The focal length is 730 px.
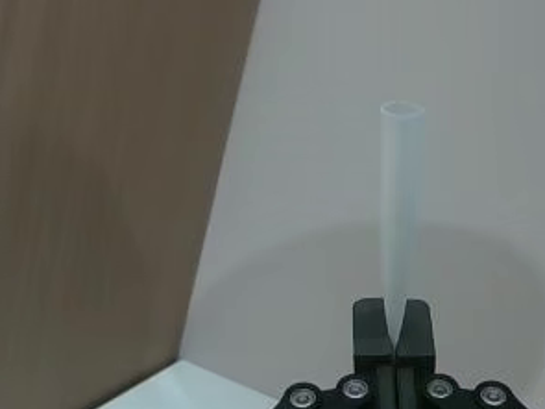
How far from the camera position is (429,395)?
0.15 metres

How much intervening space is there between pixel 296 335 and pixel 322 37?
314 mm

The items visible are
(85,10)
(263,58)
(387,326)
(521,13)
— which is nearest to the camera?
(387,326)

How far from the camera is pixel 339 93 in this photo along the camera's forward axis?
72.2 cm

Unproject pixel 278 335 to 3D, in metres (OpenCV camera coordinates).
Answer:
(0.008, 0.141, 0.798)

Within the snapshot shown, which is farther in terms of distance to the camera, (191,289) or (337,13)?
(191,289)

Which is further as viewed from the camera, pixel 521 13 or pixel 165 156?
pixel 165 156

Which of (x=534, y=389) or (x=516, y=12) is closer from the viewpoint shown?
(x=516, y=12)

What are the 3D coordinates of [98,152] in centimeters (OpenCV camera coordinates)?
(-13.6, -4.2, 59.6)

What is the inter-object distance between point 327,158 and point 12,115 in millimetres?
331

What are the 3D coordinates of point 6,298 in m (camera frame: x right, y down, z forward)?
(-0.191, 0.068, 0.558)

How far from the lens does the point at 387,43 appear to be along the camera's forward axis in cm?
69.2

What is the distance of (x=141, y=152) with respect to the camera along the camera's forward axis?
0.65 m

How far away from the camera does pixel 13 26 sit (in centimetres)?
47.3

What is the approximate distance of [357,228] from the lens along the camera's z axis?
0.74 m

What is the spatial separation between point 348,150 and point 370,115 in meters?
0.04

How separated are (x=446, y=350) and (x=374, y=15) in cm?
34.0

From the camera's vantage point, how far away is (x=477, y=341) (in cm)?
70.5

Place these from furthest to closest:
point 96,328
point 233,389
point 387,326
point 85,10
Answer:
point 233,389, point 96,328, point 85,10, point 387,326

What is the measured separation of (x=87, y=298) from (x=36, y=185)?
14.6 centimetres

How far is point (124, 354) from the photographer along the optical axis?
2.438 feet

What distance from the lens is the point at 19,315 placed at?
57.8cm

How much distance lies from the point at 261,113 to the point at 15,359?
32.9 cm
